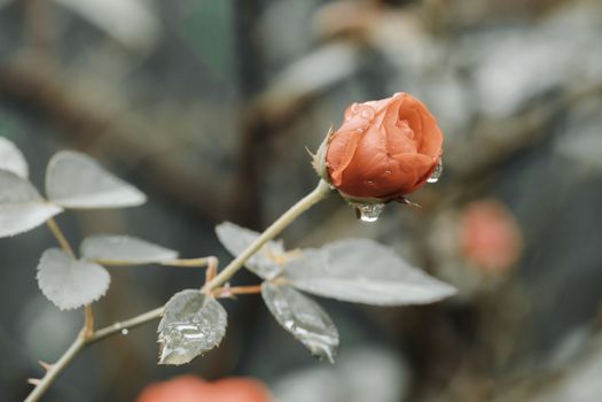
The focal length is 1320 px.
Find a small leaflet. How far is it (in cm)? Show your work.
Location: (364, 276)
Edge pixels: (286, 264), (453, 290)
Size in the image = √((453 - 286)² + (290 - 264)²) = 169 px
True size ≈ 4.7 cm
Depth = focal length × true size / size in the image = 1320 × 4.7 / 169 = 36.7 cm
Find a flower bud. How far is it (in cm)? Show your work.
Location: (382, 149)
Edge pixels: (325, 178), (436, 123)
Size in the image = √((436 - 325)² + (178 - 123)²) = 124 px
True size ≈ 3.1 cm
Depth = focal length × true size / size in the image = 1320 × 3.1 / 124 = 33.0 cm
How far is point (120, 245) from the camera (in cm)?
36.2
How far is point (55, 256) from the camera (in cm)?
34.9
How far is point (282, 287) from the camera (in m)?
0.358
